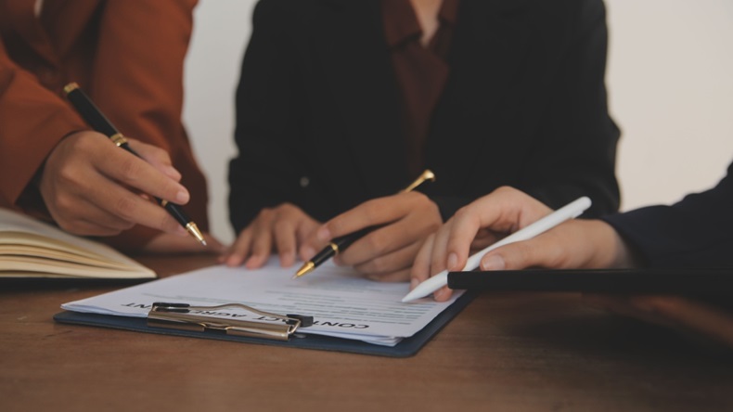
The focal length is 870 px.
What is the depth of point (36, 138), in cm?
66.1
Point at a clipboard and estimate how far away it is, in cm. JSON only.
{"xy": [295, 341], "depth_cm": 48.9}
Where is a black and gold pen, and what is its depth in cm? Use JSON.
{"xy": [122, 142], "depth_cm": 64.3}
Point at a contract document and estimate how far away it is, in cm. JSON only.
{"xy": [284, 297], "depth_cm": 59.1}
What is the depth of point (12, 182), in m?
0.66
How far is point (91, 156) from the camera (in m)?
0.63
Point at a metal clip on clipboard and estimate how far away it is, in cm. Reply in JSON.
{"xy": [224, 325], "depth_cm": 50.4}
